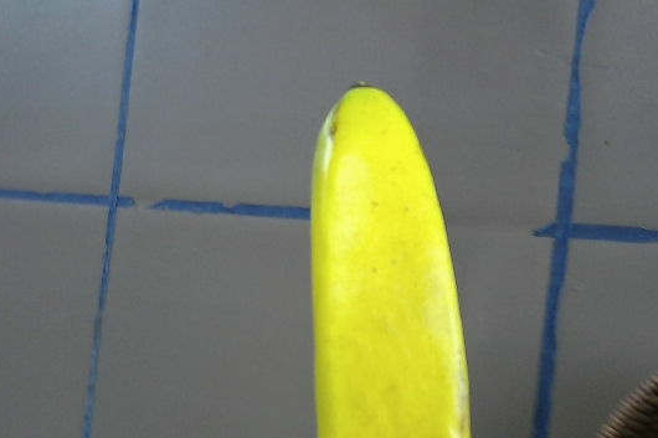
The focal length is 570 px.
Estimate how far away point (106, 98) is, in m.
0.553
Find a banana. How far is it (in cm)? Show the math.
Pixel: (390, 351)
Endpoints: (314, 334), (460, 327)
Size in pixels = √((460 − 314)² + (334 − 327)²) = 146 px
Actual size ≈ 3.4 cm
Distance = focal length × actual size / size in pixels = 570 × 3.4 / 146 = 13.3 cm
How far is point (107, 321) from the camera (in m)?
0.536
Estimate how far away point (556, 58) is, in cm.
38.5
